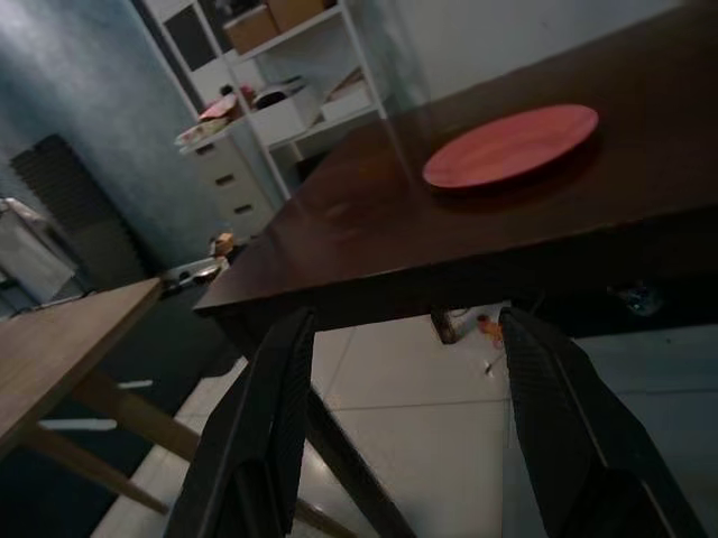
* **point (600, 137) distance from viewpoint:** 51 cm
* **excess range of point (444, 158) relative to point (332, 275):** 14 cm
* **depth reading for point (376, 303):** 47 cm
* **depth of point (291, 399):** 8 cm
* **direct distance point (291, 399)–point (292, 288):** 44 cm
